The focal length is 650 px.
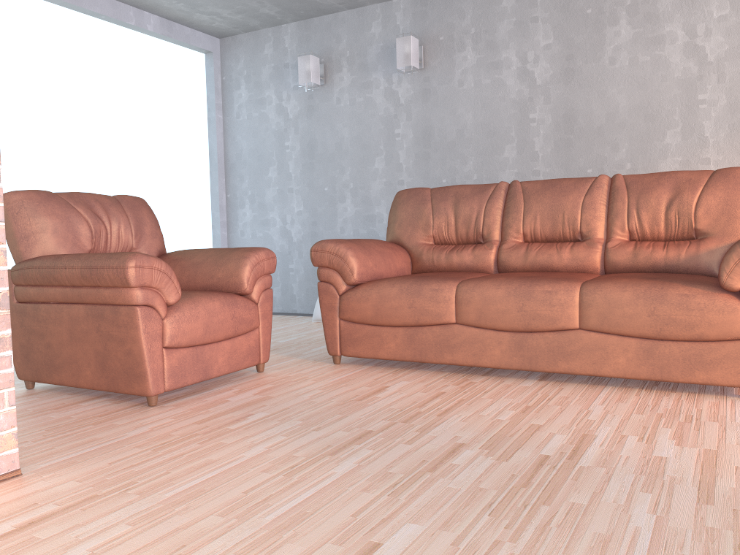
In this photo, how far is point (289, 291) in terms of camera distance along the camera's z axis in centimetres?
562

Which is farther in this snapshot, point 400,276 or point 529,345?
point 400,276

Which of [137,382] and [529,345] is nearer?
[137,382]

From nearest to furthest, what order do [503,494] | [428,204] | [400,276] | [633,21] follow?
[503,494] → [400,276] → [428,204] → [633,21]

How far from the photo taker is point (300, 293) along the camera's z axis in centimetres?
557

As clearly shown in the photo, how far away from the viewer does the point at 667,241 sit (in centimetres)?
325

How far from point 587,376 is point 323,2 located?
139 inches

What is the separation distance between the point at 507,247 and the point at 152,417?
203cm

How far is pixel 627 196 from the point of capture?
3.33m

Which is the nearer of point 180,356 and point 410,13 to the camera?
point 180,356

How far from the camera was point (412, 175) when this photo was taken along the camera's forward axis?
4987 mm

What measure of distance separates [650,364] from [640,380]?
0.27 metres

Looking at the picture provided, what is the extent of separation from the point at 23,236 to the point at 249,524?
1.99 m

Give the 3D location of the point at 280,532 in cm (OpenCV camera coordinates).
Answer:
(-20, 58, 146)

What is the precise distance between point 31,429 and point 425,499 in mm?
1529

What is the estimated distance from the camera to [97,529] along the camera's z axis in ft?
4.92

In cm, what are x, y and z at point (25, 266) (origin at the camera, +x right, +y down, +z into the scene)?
(-147, -5, 276)

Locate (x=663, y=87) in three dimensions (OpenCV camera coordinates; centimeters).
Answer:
(186, -120, 410)

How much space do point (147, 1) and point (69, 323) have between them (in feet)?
10.3

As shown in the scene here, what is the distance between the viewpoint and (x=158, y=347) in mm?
2596

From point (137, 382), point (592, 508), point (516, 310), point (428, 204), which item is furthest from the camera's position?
point (428, 204)

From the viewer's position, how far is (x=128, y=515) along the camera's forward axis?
1.58 m

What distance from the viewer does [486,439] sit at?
2091 millimetres
